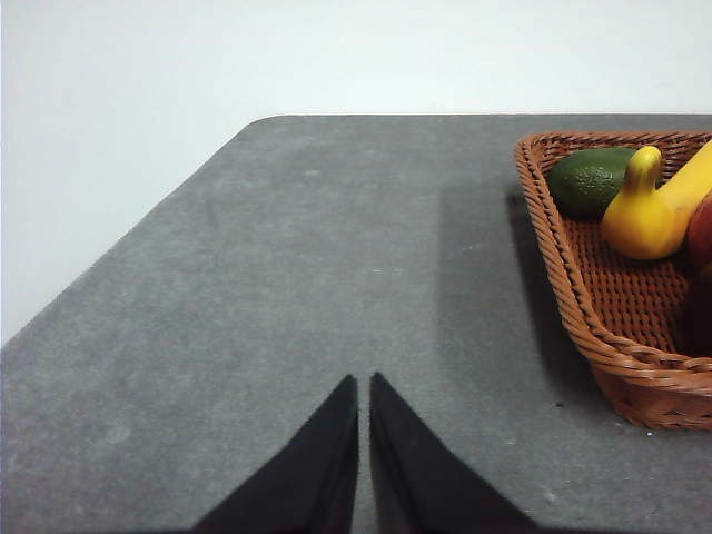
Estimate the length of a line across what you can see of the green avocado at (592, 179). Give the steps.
True size ≈ 5.5 cm
Opposite edges: (590, 149), (595, 219)
Size in the image = sqrt((595 - 590)^2 + (219 - 149)^2) = 70 px
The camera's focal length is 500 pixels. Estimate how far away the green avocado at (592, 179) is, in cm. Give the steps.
Depth = focal length * true size / size in the image = 500 * 5.5 / 70 = 39.3 cm
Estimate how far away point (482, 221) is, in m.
0.439
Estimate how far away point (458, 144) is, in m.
0.616
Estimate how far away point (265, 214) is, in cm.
47.0
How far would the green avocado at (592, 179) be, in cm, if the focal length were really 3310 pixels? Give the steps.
Depth = focal length * true size / size in the image = 3310 * 5.5 / 70 = 260.1 cm
